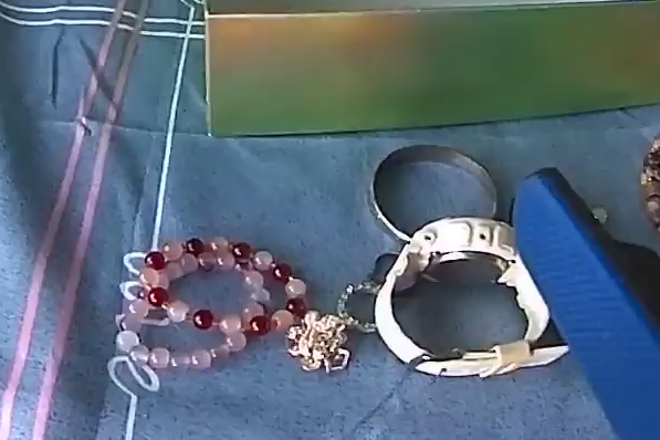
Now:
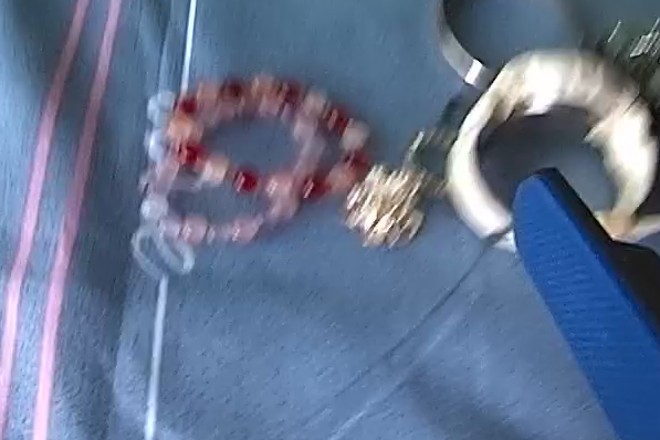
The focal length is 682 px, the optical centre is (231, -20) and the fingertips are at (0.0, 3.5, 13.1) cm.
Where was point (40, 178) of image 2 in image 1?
[32, 312]
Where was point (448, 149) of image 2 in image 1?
[376, 294]
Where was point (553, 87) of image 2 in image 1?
[463, 239]
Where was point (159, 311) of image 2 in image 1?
[130, 421]
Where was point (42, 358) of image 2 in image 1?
out of view
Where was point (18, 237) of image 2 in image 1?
[12, 358]
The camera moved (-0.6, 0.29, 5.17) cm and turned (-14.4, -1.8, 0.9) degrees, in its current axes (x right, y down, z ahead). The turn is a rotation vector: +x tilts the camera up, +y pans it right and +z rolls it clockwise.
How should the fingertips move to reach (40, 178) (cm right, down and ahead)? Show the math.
Same point in image 1: (32, 312)
Lens distortion: too large to triangulate
Estimated depth ≈ 21.3 cm
Right of the camera ≈ -6.4 cm
Down from the camera ≈ 6.6 cm
From the fingertips = (right, down, depth) − fingertips = (-6.4, 6.6, 21.3) − (0.0, 3.5, 13.1) = (-6.4, 3.1, 8.2) cm
Between the fingers? no
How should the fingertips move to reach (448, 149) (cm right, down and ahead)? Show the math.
Same point in image 1: (376, 294)
Lens distortion: significant, but it mostly cancels in the depth
Corrected for the turn = (376, 294) rotated by (14.4, 1.8, -0.9) degrees = (390, 103)
Shift in x = 390 − 448 = -58 px
Pixels from centre = 390 − 231 = 159 px
Depth = (focal length × move right − pixels from centre × move ahead) / shift = (682 × (-0.6) − 159 × 5.17) / (-58) = (-409.2 − 822.03) / (-58) = -1231.23 / (-58) = 21.2 cm
Right of the camera ≈ 7.1 cm
Down from the camera ≈ 5.6 cm
From the fingertips = (right, down, depth) − fingertips = (7.1, 5.6, 21.2) − (0.0, 3.5, 13.1) = (7.1, 2.1, 8.1) cm
Between the fingers? no
